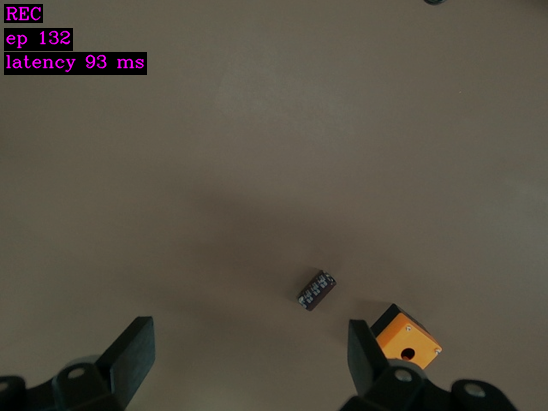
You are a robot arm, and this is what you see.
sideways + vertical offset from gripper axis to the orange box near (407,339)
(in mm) Right: 208 millimetres; down: 173 millimetres
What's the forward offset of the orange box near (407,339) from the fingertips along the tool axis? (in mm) 304 millimetres
